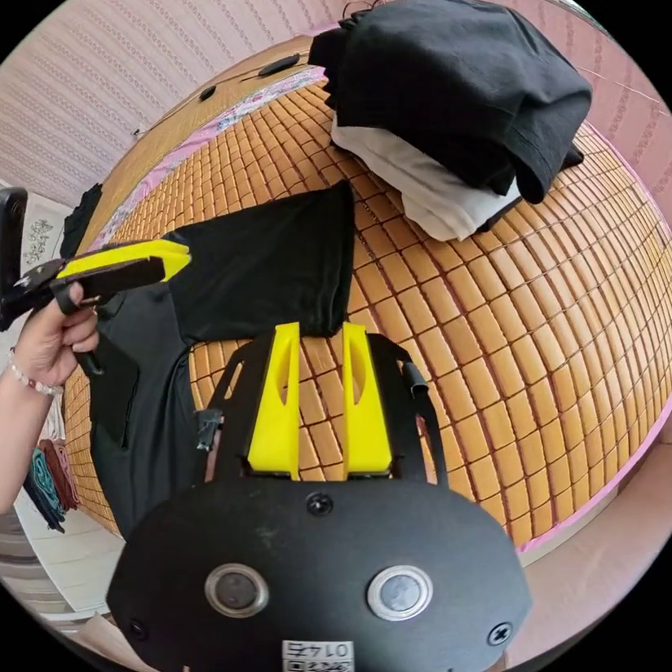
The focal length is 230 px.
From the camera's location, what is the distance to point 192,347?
0.267 meters

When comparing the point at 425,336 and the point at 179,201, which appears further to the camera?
the point at 179,201

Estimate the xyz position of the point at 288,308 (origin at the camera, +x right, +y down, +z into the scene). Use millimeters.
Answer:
(-50, -29, 236)

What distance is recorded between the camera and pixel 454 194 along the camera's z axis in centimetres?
16.1

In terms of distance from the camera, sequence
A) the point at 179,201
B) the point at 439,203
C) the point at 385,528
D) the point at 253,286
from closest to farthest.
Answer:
the point at 385,528, the point at 439,203, the point at 253,286, the point at 179,201

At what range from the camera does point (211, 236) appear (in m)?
0.293

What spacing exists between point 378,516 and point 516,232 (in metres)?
0.269

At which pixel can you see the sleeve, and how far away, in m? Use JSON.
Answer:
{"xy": [271, 269], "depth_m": 0.251}

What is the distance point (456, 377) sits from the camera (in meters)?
0.183

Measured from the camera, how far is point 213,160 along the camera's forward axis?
0.353 meters

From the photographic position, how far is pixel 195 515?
0.038 metres

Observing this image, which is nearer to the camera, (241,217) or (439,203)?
(439,203)

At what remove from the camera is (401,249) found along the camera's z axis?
0.704 feet

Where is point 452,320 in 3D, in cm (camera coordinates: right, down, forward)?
(10.5, -1.3, 19.2)

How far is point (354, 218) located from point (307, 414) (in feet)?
0.695

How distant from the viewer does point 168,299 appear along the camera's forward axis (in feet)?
0.976

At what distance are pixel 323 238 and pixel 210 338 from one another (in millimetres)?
182

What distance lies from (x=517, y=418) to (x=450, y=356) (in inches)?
3.42
